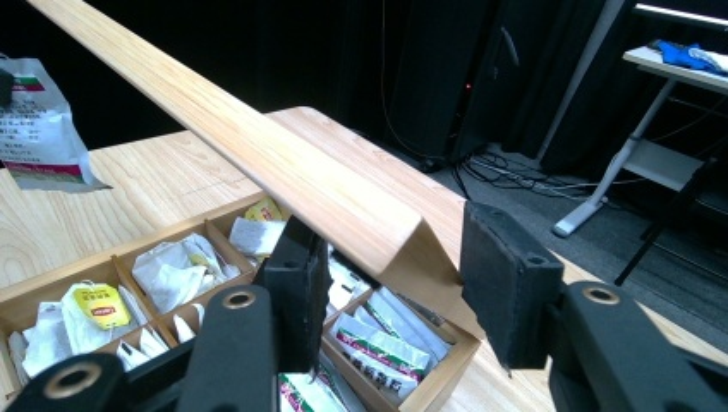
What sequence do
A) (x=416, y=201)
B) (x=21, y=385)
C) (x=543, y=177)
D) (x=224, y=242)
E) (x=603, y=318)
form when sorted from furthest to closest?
1. (x=543, y=177)
2. (x=416, y=201)
3. (x=224, y=242)
4. (x=21, y=385)
5. (x=603, y=318)

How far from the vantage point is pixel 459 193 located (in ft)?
5.902

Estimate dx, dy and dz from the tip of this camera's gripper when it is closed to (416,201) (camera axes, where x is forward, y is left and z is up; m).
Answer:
(0.396, -0.063, 0.012)

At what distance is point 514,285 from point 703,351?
1.505ft

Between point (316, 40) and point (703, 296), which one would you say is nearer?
point (316, 40)

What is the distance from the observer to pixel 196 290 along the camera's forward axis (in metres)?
0.253

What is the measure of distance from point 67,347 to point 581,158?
2.289m

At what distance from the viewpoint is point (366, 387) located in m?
0.218

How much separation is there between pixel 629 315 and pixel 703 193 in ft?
5.508

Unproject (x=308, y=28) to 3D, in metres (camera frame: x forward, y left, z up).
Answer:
(1.309, 0.194, 0.625)

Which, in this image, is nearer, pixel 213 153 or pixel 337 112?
pixel 213 153

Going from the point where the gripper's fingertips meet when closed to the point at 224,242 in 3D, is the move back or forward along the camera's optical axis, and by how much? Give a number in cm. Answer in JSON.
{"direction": "forward", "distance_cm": 17.6}

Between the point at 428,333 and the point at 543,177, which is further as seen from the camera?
the point at 543,177

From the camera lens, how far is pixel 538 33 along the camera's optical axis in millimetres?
1759

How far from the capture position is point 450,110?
1658 mm

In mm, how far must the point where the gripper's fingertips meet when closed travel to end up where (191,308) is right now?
185

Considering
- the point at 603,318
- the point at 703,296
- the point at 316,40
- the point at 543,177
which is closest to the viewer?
the point at 603,318

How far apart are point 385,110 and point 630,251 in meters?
1.273

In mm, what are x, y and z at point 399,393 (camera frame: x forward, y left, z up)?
(221, -21, -112)

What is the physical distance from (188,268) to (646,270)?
1.849 meters

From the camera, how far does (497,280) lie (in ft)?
0.259

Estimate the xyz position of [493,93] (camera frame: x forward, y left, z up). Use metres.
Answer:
(1.770, -0.619, 0.534)

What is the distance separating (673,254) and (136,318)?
6.783 ft

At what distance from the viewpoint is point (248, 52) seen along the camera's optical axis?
1.180 meters

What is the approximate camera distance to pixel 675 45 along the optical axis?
49.26 inches

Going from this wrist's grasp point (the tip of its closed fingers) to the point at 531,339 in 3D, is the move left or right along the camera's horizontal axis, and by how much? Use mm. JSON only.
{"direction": "right", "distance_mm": 25}

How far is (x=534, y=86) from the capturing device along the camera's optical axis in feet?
6.450
